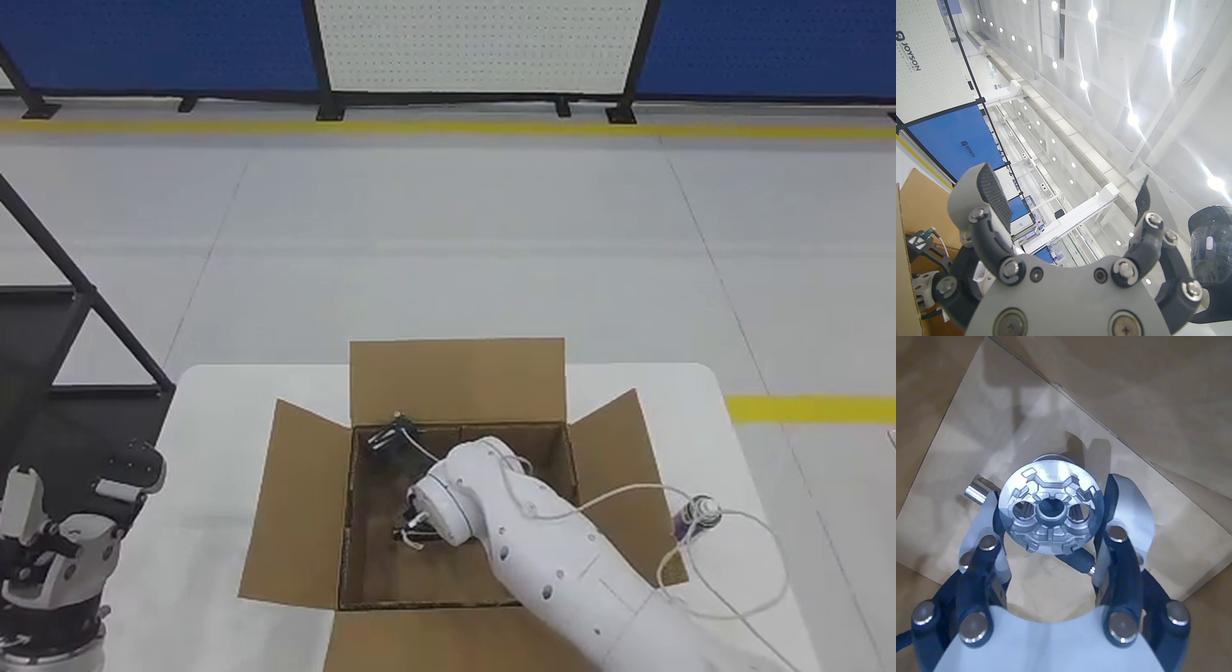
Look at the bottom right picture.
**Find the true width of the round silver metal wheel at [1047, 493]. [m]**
0.054 m

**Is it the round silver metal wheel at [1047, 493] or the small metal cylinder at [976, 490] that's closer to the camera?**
the round silver metal wheel

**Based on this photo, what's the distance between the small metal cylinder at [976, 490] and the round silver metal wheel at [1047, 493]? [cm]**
7.5 cm

